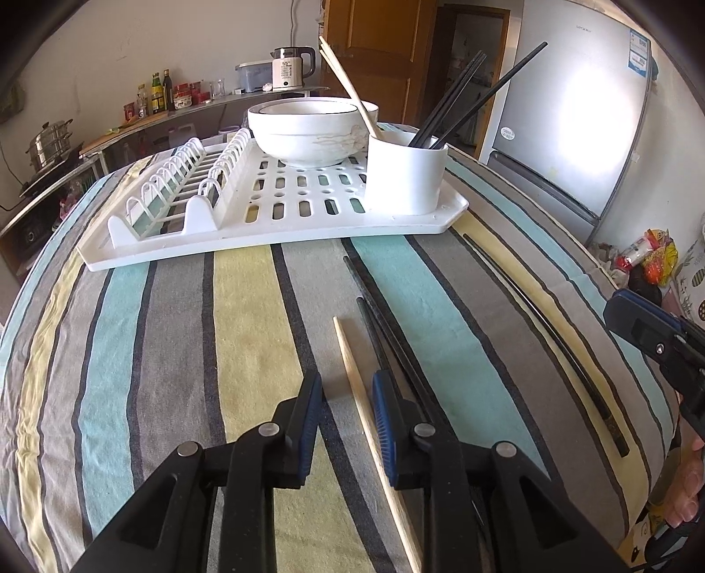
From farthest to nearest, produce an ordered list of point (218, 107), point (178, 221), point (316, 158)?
point (218, 107) > point (316, 158) > point (178, 221)

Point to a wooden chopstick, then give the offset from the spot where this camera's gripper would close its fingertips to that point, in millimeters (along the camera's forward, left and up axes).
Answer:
[352,379], offset (1, -2, 0)

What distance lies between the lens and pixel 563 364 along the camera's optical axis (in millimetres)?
145

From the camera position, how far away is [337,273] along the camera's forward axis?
0.180 m

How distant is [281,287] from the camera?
169mm

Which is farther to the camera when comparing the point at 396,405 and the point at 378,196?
the point at 378,196

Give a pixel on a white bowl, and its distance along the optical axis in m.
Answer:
(313, 132), 0.222 m

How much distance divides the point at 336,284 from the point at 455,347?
0.084 m

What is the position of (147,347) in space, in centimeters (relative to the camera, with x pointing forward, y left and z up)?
(13.0, 12.3, -2.4)

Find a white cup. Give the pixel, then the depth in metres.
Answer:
(406, 175), 0.189 metres

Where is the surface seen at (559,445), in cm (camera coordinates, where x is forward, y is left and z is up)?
(10.8, -12.4, -8.1)

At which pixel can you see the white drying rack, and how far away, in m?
(282, 208), 0.224 m

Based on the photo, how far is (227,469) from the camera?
6.2 centimetres

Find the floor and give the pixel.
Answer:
(671, 302)

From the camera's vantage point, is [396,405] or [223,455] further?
[396,405]

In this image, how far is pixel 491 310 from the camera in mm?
170

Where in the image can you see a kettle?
[288, 67]

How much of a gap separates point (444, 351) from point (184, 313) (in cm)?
16.0

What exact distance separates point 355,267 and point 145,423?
0.164 meters

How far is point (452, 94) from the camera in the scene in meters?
0.189

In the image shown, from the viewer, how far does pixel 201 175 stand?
0.911ft

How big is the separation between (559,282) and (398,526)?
0.246 meters

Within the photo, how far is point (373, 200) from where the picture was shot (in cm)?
22.2
